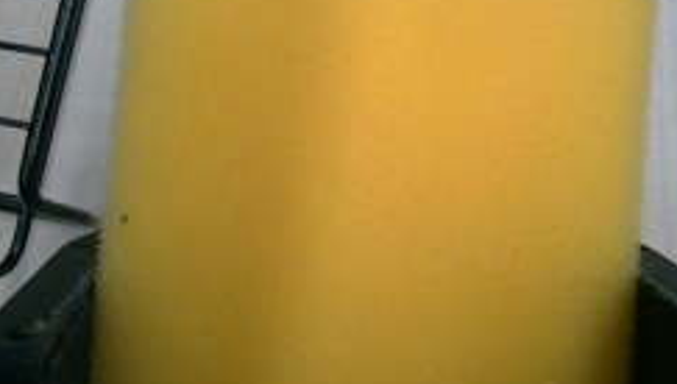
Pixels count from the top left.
Estimate how far from the lens pixel (x=369, y=207) is. Round it. Write numbers in words.
Answer:
seven centimetres
Determine the distance from pixel (x=182, y=59) to the sponge located at (x=374, y=237). Round it. Write numbers in words.
Answer:
three centimetres
How far is pixel (x=625, y=65) from me, looking through this camera? Round it. Write numbers in words.
Answer:
eight centimetres
What's the range from the camera to the sponge located at (x=374, y=237)? Round it. Write numbers in words.
Answer:
seven centimetres
Camera distance of pixel (x=218, y=332)? Round it. Write numbers in words.
Answer:
seven centimetres
